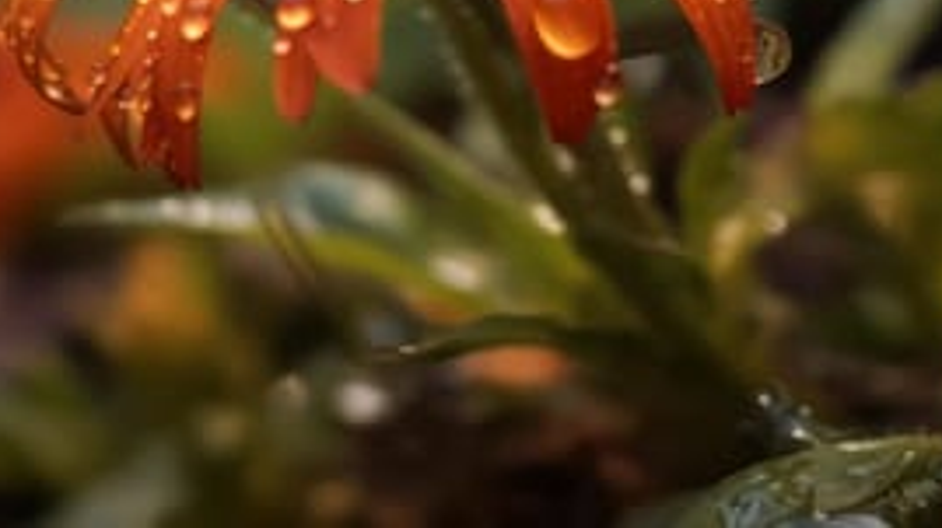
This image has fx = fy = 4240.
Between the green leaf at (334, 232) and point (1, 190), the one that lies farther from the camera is point (1, 190).
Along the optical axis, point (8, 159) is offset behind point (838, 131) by 147 mm.
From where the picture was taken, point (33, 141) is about 506 mm away.
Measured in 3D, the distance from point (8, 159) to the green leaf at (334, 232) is 150 mm.
